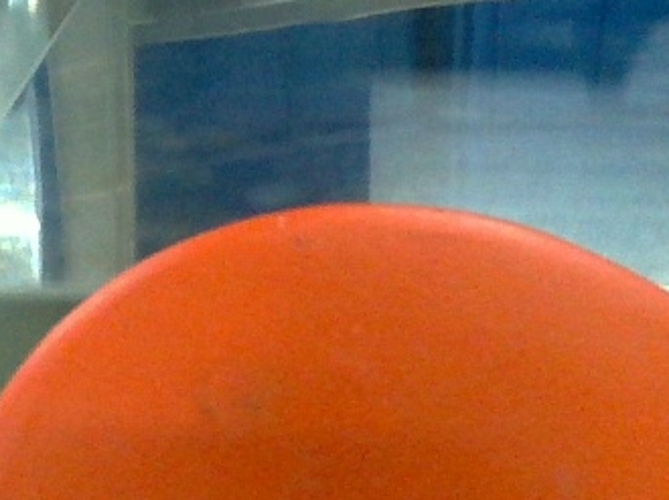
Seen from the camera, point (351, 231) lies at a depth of seven centimetres.
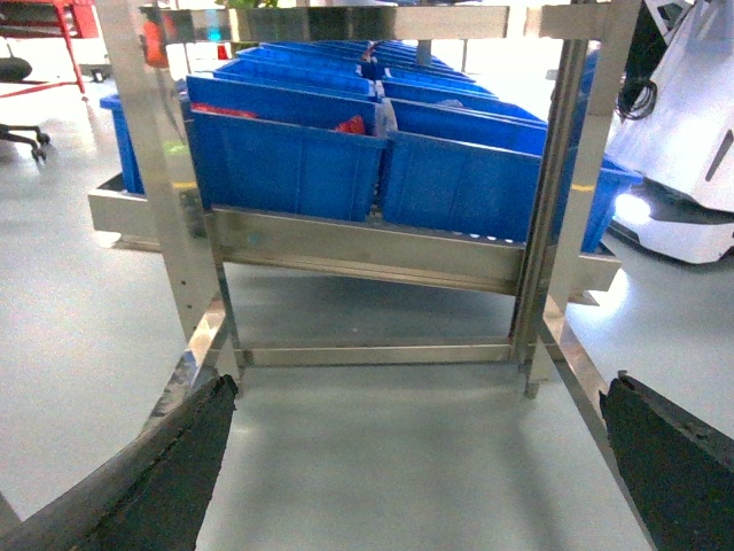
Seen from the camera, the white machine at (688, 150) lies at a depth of one hundred thirty-four centimetres.
